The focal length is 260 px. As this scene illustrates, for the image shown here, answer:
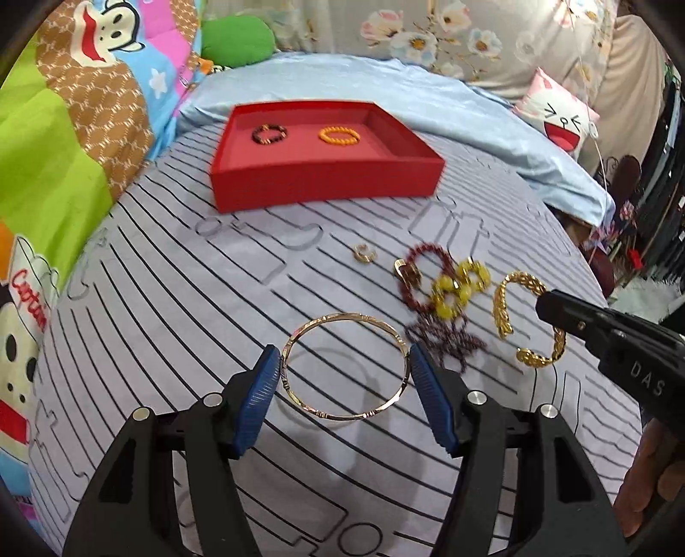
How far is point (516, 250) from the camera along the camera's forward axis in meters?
0.255

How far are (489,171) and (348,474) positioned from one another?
47.1cm

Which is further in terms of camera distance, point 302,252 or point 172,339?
point 302,252

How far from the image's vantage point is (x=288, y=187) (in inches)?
9.22

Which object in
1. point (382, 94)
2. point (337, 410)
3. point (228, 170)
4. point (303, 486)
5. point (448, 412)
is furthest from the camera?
point (382, 94)

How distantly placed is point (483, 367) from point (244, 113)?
463 millimetres

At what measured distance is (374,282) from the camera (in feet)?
0.681

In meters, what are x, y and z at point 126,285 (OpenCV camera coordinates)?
(-0.188, 0.006, 0.173)

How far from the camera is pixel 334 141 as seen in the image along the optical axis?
13.78 inches

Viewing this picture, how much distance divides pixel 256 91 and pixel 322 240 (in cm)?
41.8

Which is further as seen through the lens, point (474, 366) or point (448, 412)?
point (474, 366)

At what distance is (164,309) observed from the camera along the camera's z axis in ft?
0.552

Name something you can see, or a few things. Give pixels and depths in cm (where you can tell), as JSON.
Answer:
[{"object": "red tray", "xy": [326, 184], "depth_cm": 24.2}, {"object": "orange bead bracelet", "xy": [339, 136]}, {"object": "pale blue sheet", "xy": [385, 86], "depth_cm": 56.4}, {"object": "white cartoon pillow", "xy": [557, 116]}, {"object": "cartoon monkey quilt", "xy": [64, 150]}, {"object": "small gold ring", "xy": [365, 253]}]

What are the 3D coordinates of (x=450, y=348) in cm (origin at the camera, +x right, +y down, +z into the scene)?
(7.9, 5.2, 17.8)

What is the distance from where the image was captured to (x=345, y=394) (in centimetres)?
15.3

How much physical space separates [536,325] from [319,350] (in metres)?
0.200

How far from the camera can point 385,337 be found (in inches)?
7.10

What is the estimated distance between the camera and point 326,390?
15.4 centimetres
